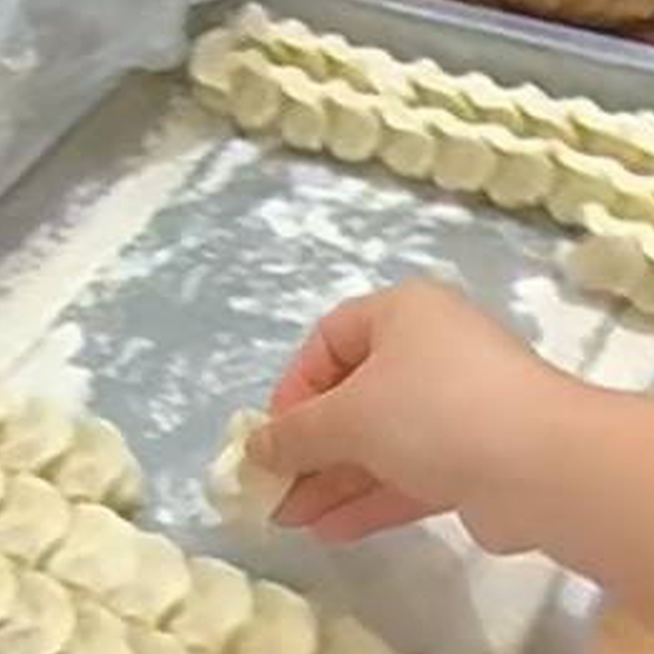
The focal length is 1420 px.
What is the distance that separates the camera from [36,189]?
23.46 inches

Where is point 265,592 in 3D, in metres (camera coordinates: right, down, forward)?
(-0.020, 0.084, 0.449)

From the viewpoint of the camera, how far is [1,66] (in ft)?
1.895

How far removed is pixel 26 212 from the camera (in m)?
0.591

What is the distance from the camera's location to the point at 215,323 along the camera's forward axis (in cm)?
57.0

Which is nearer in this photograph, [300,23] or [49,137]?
[49,137]

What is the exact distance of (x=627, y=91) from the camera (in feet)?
2.035

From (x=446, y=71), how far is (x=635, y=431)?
334mm

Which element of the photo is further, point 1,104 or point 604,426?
point 1,104

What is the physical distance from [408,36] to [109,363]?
220 millimetres

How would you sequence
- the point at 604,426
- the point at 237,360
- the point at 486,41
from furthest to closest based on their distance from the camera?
the point at 486,41, the point at 237,360, the point at 604,426

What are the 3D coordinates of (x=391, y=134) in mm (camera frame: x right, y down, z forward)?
(27, -82, 612)

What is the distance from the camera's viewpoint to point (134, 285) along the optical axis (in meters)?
0.587

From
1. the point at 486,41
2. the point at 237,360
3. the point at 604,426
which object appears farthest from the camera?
the point at 486,41

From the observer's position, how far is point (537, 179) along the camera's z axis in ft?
1.944

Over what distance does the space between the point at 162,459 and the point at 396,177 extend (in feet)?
0.589

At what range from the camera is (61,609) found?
0.445 m

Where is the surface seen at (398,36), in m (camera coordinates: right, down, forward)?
(0.033, -0.135, 0.666)

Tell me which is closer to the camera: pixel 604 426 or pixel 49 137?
pixel 604 426

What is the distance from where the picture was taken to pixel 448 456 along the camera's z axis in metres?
0.377

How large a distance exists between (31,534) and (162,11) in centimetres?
24.9

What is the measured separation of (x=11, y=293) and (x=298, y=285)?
0.385 feet

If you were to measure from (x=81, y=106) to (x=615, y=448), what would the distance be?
0.331 m
